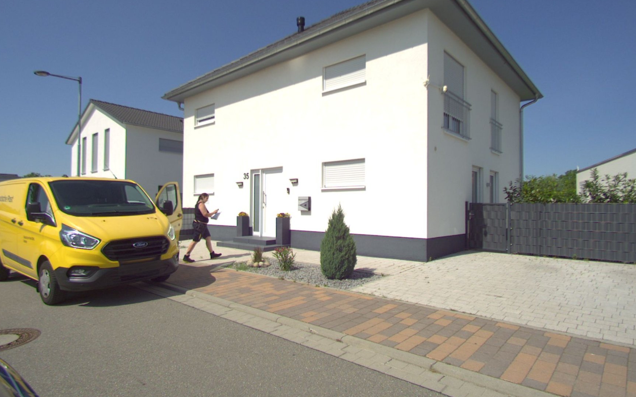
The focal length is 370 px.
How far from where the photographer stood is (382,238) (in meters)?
8.89

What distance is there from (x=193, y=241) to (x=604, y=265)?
892 cm

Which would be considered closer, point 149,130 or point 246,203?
point 246,203

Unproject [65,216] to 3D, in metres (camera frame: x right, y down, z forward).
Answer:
(-3.75, 0.26, 5.26)

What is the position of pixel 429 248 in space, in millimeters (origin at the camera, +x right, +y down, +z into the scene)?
(2486, 1094, 8358)

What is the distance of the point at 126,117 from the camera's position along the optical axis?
65.3 feet

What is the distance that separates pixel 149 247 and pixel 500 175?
11.5 metres

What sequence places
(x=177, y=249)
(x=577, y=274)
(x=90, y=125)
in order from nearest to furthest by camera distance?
1. (x=177, y=249)
2. (x=577, y=274)
3. (x=90, y=125)

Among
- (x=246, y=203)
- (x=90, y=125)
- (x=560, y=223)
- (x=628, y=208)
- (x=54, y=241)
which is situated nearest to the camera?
(x=54, y=241)

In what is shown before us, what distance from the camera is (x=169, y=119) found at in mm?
24576

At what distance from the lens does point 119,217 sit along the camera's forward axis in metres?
5.64

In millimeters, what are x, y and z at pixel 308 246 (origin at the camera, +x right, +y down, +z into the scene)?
(-284, 1336, 10533)

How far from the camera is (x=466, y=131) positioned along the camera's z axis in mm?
10339

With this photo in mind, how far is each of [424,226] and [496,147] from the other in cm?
600

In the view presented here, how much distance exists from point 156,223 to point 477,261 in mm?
6591

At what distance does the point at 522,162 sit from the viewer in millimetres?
14998

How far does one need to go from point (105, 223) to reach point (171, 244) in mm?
1058

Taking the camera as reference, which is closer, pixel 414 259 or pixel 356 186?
pixel 414 259

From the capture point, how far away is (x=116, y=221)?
5.54 m

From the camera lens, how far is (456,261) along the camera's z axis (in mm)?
8334

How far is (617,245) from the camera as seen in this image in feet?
26.8

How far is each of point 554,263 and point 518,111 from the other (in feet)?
28.8
